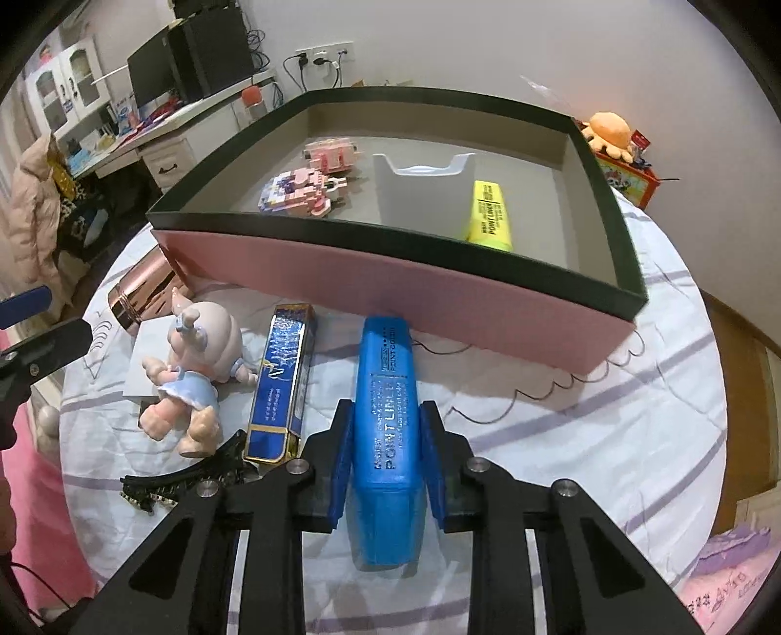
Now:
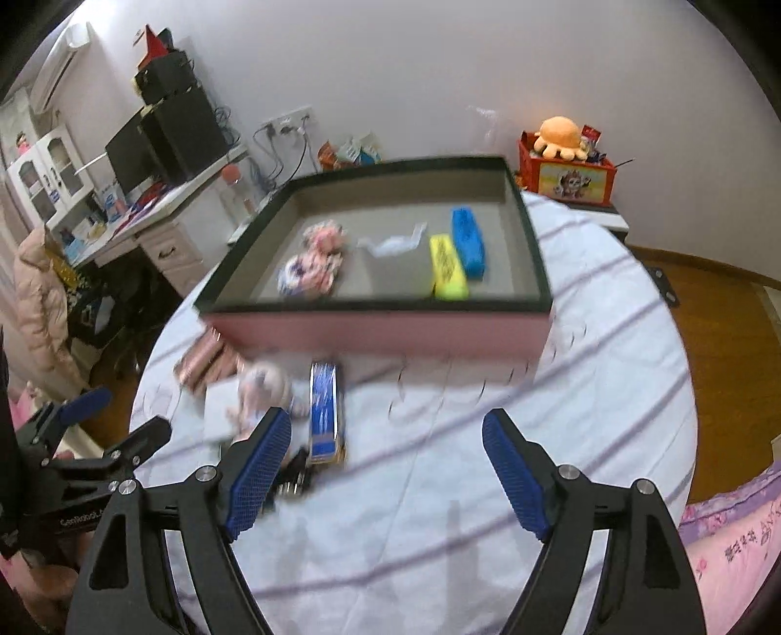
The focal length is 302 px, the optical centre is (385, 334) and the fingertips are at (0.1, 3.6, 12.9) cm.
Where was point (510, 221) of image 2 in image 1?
[567, 192]
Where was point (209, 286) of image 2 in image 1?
[175, 193]
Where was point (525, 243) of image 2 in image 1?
[598, 216]
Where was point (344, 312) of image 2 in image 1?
[335, 244]
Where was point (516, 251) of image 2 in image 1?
[572, 227]
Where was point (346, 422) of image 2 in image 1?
[307, 408]
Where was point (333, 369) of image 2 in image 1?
[302, 324]
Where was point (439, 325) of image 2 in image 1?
[466, 292]
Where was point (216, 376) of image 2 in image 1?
[156, 311]
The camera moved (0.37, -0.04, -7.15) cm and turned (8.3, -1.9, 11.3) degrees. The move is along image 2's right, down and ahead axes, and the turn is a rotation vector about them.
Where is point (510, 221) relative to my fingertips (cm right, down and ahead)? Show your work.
Same point in image 1: (567, 192)
Lens distortion: too large to triangulate
Estimated depth: about 28.4 cm
Right of the camera: about 13.3 cm
Down from the camera: about -12.0 cm
From the fingertips = (right, down, depth) - fingertips = (13.3, -12.0, 28.4) - (0.1, 3.6, 12.9) = (13.2, -15.6, 15.5) cm
Would the fingertips close on that exact spot? no
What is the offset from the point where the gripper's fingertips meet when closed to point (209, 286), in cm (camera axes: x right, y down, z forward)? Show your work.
Same point in image 1: (175, 193)
Lens distortion: too large to triangulate
Estimated depth: about 24.9 cm
Right of the camera: about -16.6 cm
Down from the camera: about -4.6 cm
From the fingertips = (right, down, depth) - fingertips = (-16.6, -4.6, 24.9) - (0.1, 3.6, 12.9) = (-16.7, -8.2, 12.0) cm
Would the fingertips close on that exact spot? no
